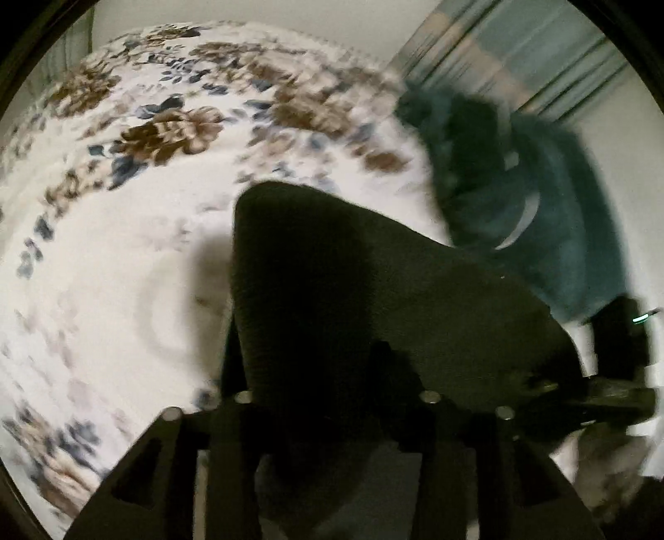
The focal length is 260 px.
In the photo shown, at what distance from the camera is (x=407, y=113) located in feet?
1.538

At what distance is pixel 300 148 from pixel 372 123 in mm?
196

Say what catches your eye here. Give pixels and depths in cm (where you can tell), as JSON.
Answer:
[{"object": "dark green garment", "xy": [540, 208], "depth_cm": 31.4}, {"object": "striped curtain", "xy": [519, 54]}, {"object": "white cover", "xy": [125, 249], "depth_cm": 18.1}, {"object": "black cloth", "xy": [353, 299]}]

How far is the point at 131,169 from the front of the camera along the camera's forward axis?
206 millimetres

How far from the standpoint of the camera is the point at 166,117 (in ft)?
0.823

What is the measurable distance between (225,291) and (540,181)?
1.576ft

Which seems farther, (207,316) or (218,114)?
(218,114)

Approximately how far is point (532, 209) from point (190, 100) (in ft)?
1.826

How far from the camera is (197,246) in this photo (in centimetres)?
21.6

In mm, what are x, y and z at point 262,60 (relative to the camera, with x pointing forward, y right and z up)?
(406, -158, 475)

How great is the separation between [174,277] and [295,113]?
31.5 centimetres

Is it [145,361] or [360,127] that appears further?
[360,127]

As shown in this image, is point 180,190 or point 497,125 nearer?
point 180,190

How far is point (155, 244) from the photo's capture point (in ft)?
0.649

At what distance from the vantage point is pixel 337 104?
1.361 feet

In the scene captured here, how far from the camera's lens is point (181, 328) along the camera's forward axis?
0.184 metres

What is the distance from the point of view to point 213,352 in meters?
0.190

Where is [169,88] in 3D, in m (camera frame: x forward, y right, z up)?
(0.273, -0.270, 0.308)
